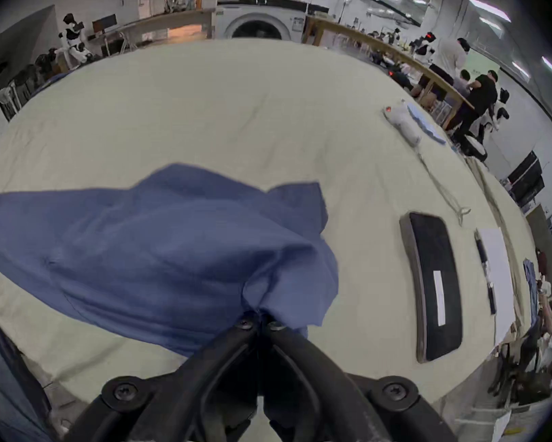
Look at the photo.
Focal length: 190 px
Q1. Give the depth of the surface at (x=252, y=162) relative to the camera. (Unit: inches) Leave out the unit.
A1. 7.9

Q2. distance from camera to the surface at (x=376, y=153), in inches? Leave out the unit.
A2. 9.9

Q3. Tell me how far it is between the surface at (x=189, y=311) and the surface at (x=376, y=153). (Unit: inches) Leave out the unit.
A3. 11.7

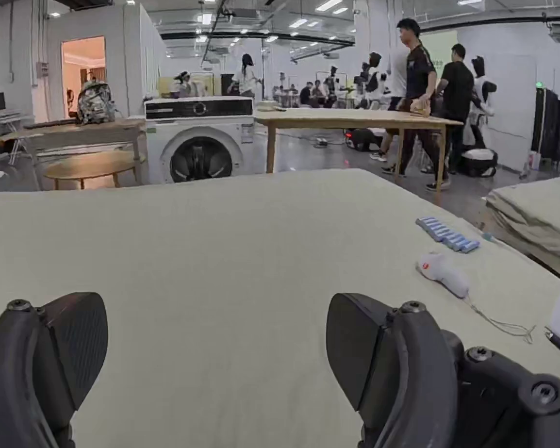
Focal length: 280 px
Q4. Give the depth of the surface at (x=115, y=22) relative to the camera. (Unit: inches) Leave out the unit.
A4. 160.7

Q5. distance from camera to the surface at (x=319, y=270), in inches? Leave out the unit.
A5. 21.0

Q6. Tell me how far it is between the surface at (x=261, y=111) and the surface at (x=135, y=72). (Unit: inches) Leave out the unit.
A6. 201.7

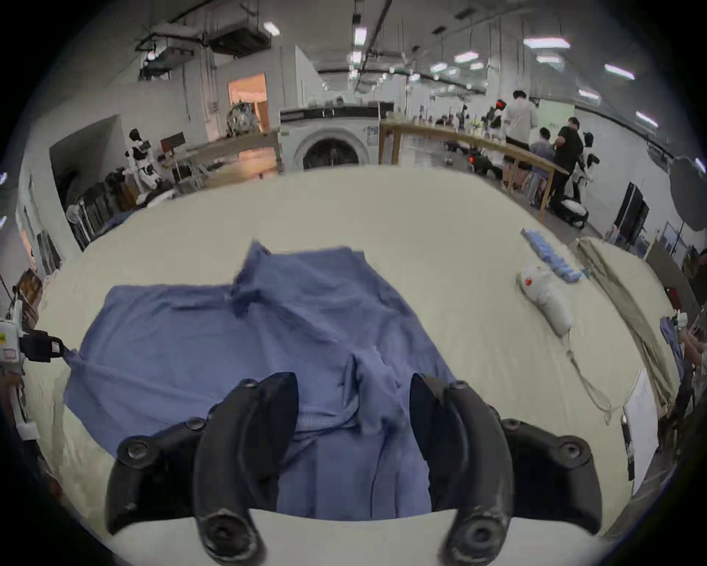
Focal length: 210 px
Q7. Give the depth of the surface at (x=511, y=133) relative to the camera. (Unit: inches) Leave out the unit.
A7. 73.8

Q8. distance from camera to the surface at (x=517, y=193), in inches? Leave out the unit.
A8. 96.7

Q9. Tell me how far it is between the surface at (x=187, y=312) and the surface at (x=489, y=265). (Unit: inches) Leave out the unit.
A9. 19.2

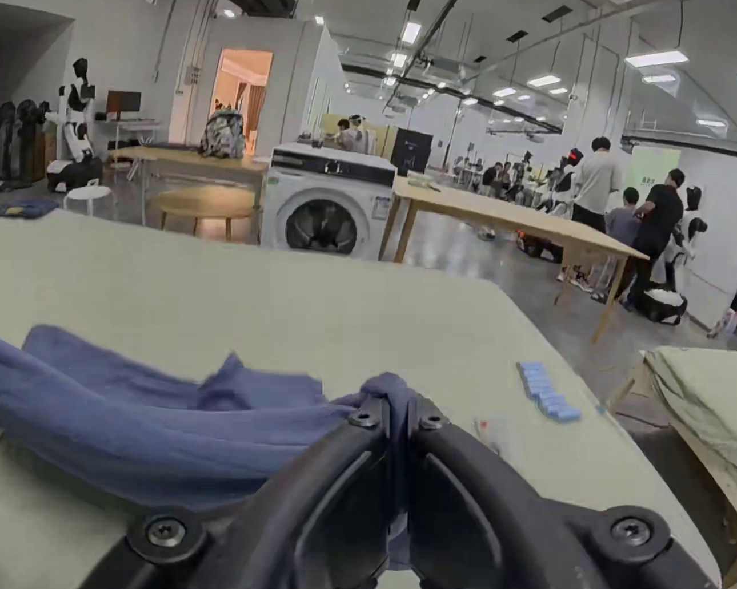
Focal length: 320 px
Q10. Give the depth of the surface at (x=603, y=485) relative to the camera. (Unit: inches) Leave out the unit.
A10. 14.6

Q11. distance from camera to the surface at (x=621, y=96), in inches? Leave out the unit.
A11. 169.3

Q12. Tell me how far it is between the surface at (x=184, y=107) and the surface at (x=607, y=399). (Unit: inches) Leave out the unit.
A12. 287.3

